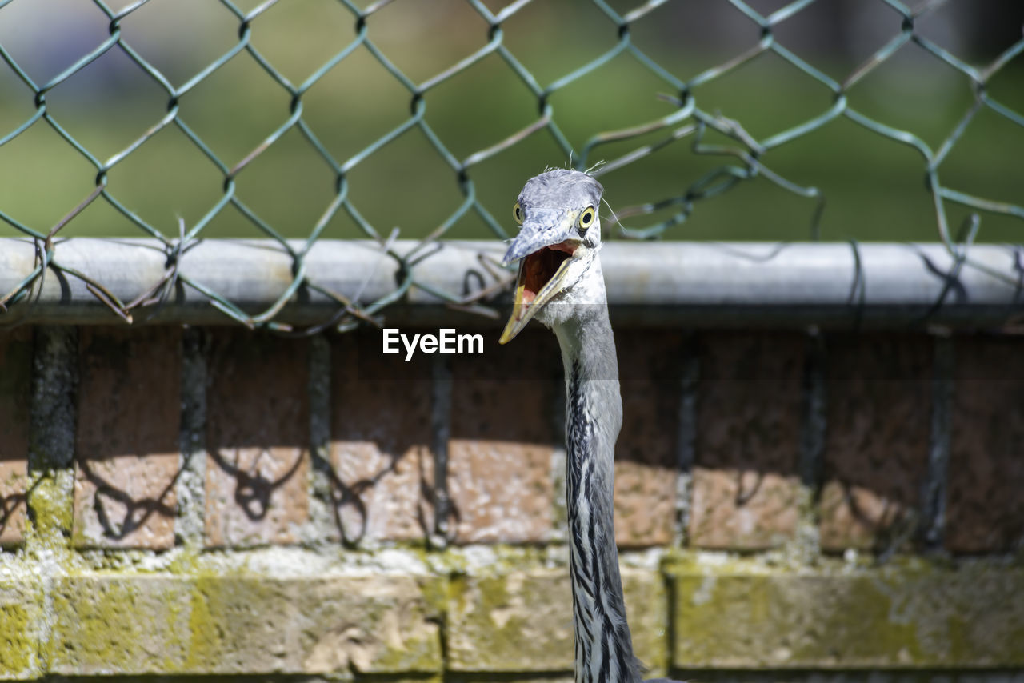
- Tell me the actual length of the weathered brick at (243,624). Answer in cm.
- The physical length of the weathered brick at (243,624) comes to roughly 21.5 centimetres.
